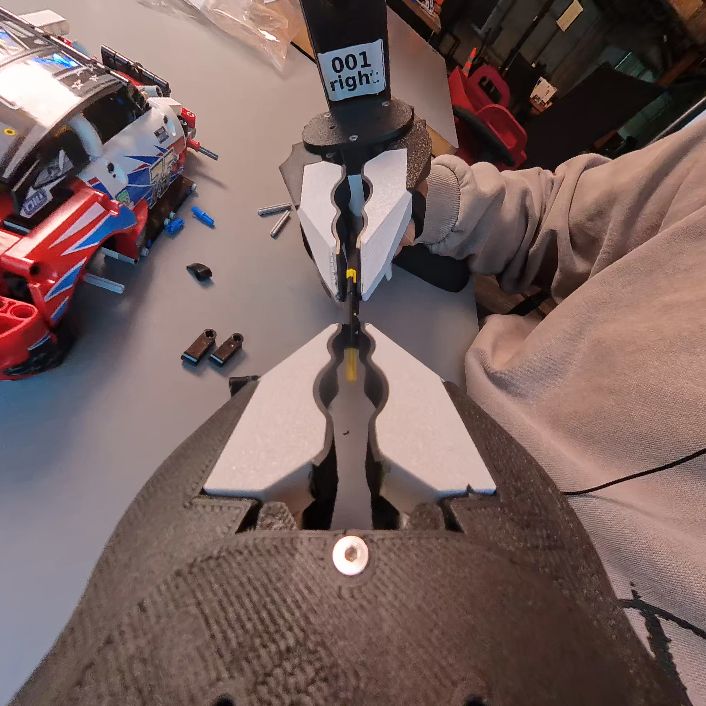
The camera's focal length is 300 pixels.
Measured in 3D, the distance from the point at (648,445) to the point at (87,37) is 51.5 cm.
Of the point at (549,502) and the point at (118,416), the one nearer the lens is the point at (549,502).
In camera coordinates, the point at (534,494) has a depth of 6.4 cm.
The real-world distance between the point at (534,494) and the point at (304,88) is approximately 57.1 cm.
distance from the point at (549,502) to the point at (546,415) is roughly 17.8 cm
